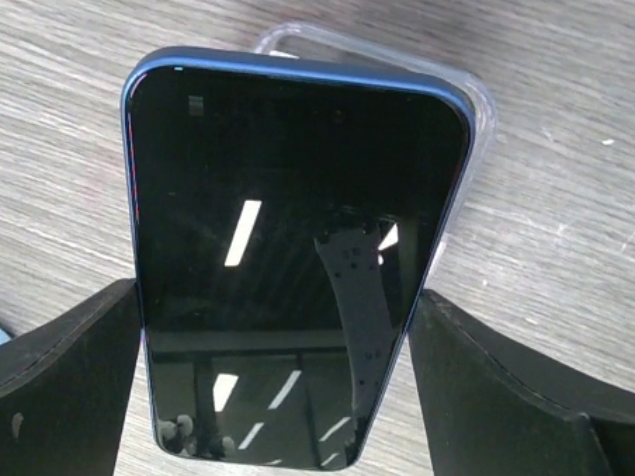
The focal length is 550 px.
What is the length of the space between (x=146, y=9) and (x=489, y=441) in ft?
0.513

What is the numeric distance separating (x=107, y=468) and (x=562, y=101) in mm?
154

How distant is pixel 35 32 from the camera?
0.180 meters

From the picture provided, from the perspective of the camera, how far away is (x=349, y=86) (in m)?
0.109

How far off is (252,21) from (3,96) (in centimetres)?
9.9

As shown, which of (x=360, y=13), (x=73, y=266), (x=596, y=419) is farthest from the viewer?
(x=73, y=266)

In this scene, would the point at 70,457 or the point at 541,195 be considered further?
the point at 541,195

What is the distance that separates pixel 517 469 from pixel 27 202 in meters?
0.197

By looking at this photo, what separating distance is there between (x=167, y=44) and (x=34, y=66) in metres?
0.052

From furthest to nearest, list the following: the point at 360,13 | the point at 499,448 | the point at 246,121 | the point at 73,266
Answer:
the point at 73,266
the point at 360,13
the point at 246,121
the point at 499,448

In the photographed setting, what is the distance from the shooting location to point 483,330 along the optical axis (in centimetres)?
10.9

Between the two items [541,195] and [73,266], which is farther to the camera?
[73,266]

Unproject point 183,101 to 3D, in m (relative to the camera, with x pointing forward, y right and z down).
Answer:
(0.110, -0.027, -0.028)

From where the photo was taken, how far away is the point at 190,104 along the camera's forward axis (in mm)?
110

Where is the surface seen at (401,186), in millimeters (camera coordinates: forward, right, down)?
(121, 18, -11)

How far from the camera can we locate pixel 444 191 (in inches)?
4.81

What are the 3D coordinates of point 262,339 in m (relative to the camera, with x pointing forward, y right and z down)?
(0.147, -0.015, 0.027)

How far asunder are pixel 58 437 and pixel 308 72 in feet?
0.265

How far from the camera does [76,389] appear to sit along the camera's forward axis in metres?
0.098

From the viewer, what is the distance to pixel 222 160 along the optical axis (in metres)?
0.118

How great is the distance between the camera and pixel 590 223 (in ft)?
0.577

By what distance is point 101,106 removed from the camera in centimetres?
18.7

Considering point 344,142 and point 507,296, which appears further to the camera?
point 507,296
